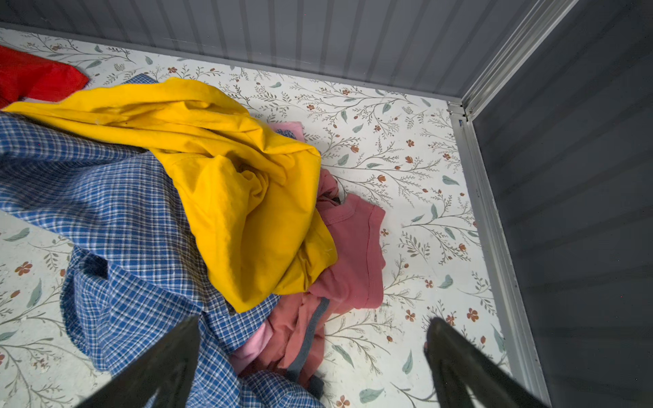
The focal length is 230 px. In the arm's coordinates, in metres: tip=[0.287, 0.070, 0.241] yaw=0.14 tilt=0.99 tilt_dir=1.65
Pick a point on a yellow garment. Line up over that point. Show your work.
Yellow garment: at (230, 177)
Spot straight below the gripper: (296, 334)
Offset right in the image ≈ -0.064 m
Offset up in the image ≈ 0.107 m
Image right, in the arm's axes = (cos(yaw), sin(yaw)) = (cos(0.14), sin(0.14)) = (0.990, 0.140)
Image up, in the arm's axes = (-sin(yaw), cos(yaw)) = (-0.140, 0.990)
Move = offset right × image right + offset up × image up = -0.064 × (0.990, 0.140) + 0.107 × (-0.140, 0.990) = (-0.078, 0.097) m
Goal = tip + move = (0.287, 0.070) + (-0.078, 0.097) = (0.209, 0.167) m
Distance to move = √((-0.078)² + 0.097²) = 0.124 m
Lined up before the move (within 0.02 m)? 0.124 ≥ 0.02, so no
